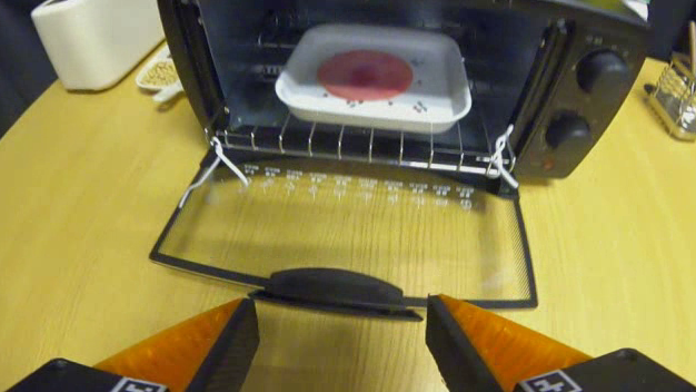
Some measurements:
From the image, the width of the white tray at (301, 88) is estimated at 146 millimeters.
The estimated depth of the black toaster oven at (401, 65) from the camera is 286 millimeters.
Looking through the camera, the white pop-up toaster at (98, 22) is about 341 millimeters away.
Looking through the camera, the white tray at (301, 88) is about 265 millimeters away.
